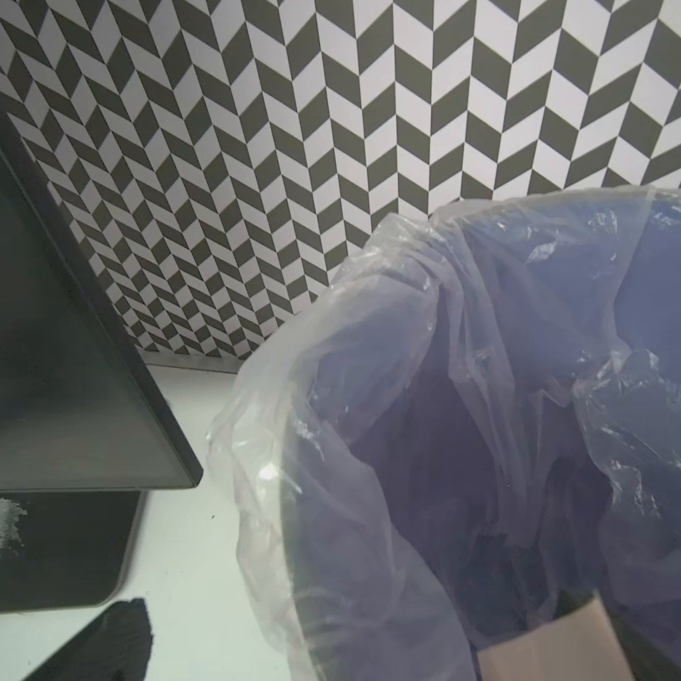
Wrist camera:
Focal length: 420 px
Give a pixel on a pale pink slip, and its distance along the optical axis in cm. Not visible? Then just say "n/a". (561,668), 7 cm
